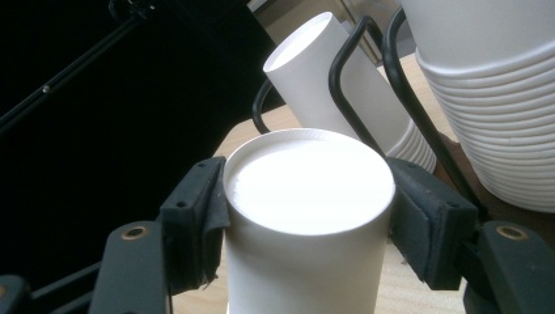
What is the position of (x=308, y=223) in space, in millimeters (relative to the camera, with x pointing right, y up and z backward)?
(8, -17, -74)

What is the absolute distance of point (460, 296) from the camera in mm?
158

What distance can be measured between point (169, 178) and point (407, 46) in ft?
4.676

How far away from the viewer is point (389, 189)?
0.274 feet

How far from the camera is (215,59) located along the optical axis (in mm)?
1301

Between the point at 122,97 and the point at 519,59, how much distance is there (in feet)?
4.426

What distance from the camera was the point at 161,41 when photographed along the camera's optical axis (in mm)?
1278

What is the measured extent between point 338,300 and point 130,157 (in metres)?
1.312

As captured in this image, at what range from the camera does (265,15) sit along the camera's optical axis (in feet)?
5.734

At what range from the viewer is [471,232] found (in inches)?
2.70

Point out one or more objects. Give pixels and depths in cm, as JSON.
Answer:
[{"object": "cup", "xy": [308, 190], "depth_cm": 8.4}]

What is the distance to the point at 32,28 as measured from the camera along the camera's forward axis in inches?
40.62

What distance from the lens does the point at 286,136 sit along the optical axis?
109mm

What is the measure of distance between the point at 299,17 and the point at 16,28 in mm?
1300

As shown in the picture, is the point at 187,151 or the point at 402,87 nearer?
the point at 402,87

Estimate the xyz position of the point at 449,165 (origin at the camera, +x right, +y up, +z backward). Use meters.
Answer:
(0.089, -0.004, -0.146)

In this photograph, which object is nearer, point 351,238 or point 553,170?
point 351,238

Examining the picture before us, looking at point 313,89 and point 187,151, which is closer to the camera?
point 313,89
